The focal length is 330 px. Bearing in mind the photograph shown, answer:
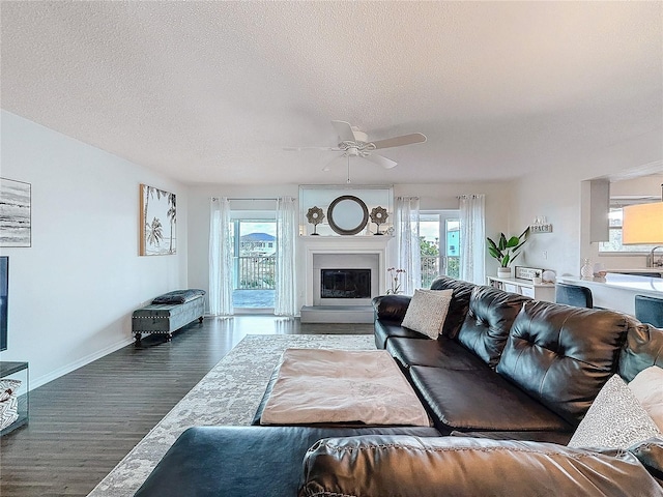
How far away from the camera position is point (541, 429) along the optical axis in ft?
5.04

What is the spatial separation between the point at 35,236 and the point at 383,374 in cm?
344

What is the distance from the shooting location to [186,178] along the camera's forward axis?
5805 mm

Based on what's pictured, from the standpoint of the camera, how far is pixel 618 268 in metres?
5.53

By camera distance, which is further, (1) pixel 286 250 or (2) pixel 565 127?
(1) pixel 286 250

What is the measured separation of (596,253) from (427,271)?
2.81 meters

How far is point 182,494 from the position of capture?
3.41ft

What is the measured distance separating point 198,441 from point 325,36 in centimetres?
210

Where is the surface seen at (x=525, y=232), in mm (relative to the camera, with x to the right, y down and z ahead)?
(3271, -270, 5637)

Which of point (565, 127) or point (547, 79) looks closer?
point (547, 79)

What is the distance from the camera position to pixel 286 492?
3.46ft

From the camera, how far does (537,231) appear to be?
17.6 feet

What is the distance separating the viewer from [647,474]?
58cm

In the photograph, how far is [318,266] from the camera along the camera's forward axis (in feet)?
21.4

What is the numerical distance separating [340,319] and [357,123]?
365cm

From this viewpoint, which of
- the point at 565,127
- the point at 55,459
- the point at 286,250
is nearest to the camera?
the point at 55,459

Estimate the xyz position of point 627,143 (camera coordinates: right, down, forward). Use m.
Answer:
(3.27, -1.16, 3.71)

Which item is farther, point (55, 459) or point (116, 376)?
point (116, 376)

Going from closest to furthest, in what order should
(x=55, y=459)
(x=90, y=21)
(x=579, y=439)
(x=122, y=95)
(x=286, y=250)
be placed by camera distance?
(x=579, y=439), (x=90, y=21), (x=55, y=459), (x=122, y=95), (x=286, y=250)

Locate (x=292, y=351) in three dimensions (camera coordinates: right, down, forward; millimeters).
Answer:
(-289, 766, 2488)

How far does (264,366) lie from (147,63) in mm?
2937

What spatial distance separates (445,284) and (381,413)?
8.26 feet

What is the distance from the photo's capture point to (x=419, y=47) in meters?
1.96
